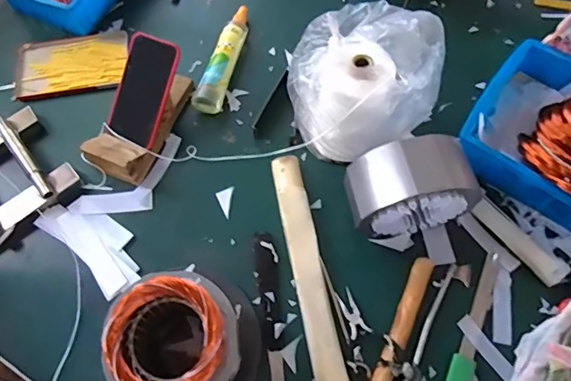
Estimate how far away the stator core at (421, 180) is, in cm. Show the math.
Edge pixels: (349, 203), (471, 167)
True span ~ 16.2 cm
Span in the image = sqrt((471 - 349)**2 + (203 - 167)**2) = 127 px
Focal length ~ 470 px
Distance from the camera = focal length * true span / span in the image = 470 * 16.2 / 127 = 60.0 cm
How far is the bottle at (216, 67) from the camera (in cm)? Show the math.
Edge pixels: (241, 6), (205, 114)
True span ~ 19.3 cm
Span in the image = sqrt((241 - 205)**2 + (114 - 6)**2) = 114 px
Distance from the camera = focal length * true span / span in the image = 470 * 19.3 / 114 = 79.6 cm
